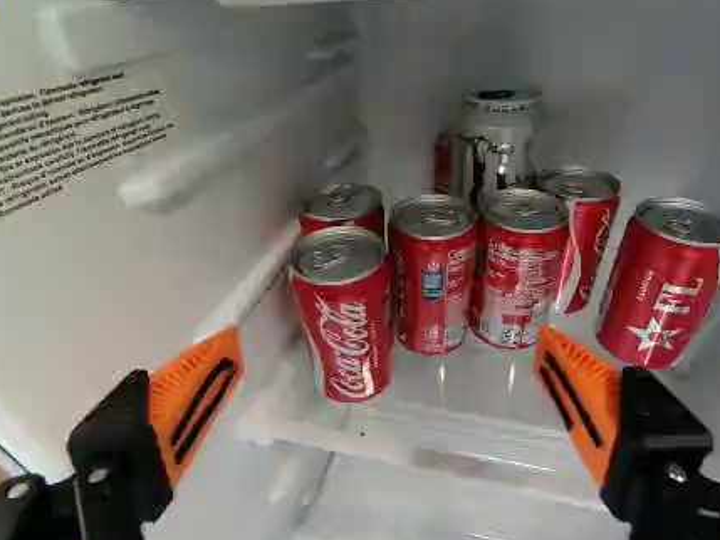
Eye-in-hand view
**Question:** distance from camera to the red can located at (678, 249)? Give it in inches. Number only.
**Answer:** 9

